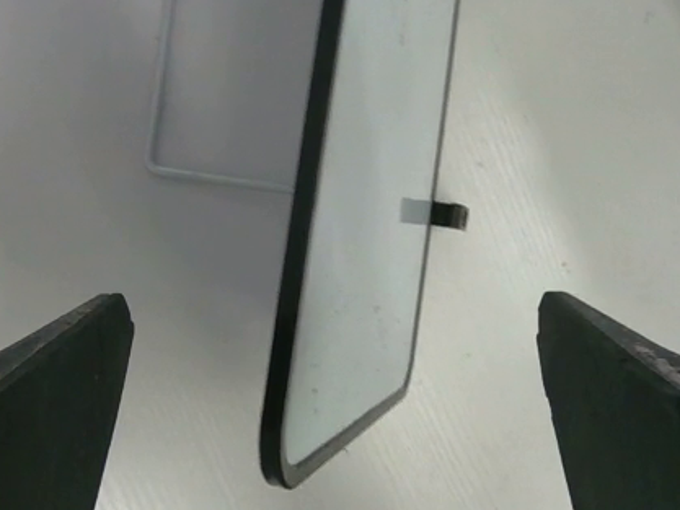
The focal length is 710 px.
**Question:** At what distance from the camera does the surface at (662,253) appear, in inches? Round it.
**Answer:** Roughly 18 inches.

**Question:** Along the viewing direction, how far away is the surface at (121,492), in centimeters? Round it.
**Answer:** About 33 centimeters.

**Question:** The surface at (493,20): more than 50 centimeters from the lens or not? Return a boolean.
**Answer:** false

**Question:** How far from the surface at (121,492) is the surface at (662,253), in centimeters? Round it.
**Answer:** 35 centimeters

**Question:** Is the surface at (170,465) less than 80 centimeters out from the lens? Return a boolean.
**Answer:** true

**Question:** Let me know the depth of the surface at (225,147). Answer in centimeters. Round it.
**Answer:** Roughly 35 centimeters.

